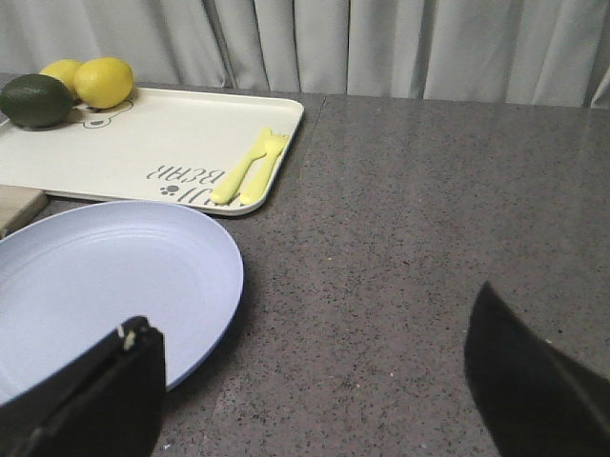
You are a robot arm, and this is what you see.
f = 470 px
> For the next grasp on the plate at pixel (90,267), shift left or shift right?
Left
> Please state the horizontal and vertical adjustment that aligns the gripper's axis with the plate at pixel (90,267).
Left by 190 mm, down by 114 mm
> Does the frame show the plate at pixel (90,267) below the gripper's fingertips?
No
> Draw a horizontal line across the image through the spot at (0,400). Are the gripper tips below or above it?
Above
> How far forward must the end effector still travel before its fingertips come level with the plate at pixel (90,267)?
271 mm
